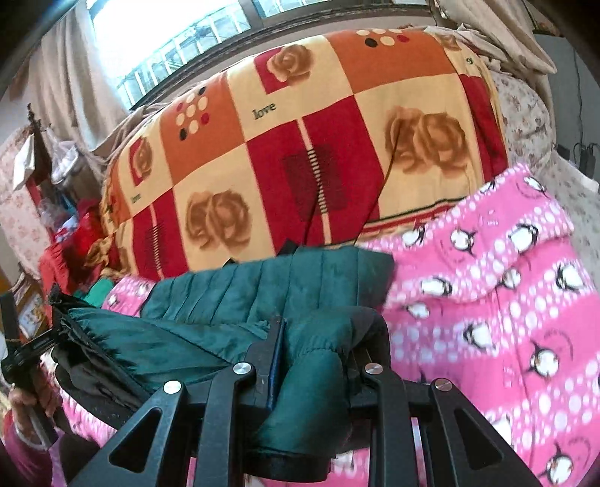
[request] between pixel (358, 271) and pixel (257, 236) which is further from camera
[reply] Pixel (257, 236).
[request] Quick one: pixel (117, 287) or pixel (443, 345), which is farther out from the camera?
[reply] Pixel (117, 287).
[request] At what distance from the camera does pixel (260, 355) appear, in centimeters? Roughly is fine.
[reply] About 9 centimeters.
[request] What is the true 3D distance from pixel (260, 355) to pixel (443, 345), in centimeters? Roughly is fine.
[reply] About 26 centimeters.
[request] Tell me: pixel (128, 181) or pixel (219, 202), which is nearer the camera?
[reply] Pixel (219, 202).
